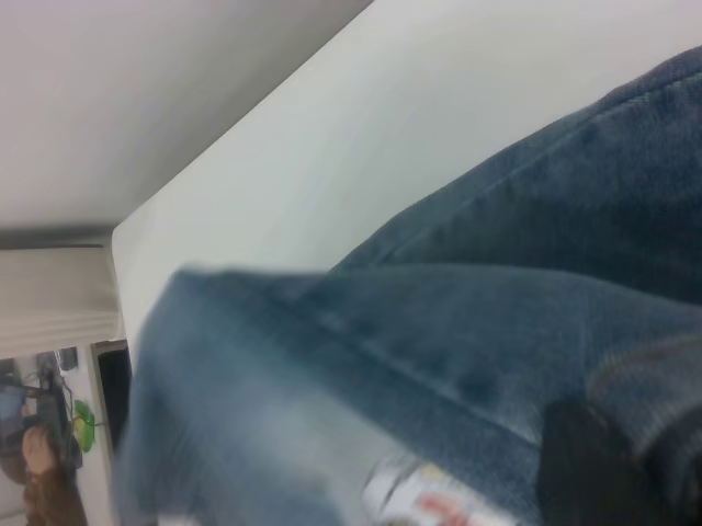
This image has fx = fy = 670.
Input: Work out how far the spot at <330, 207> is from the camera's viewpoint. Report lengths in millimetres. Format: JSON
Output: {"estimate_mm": 430}
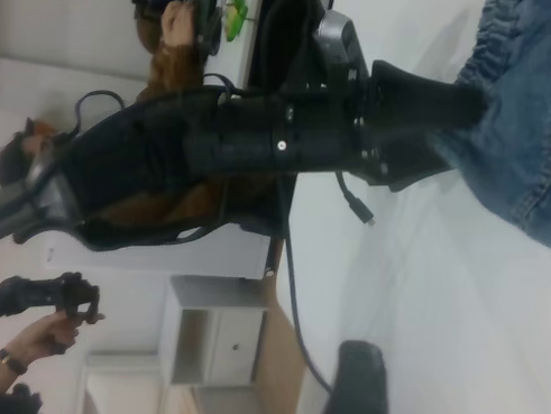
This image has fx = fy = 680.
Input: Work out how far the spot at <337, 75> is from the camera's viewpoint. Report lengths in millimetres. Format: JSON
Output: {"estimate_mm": 415}
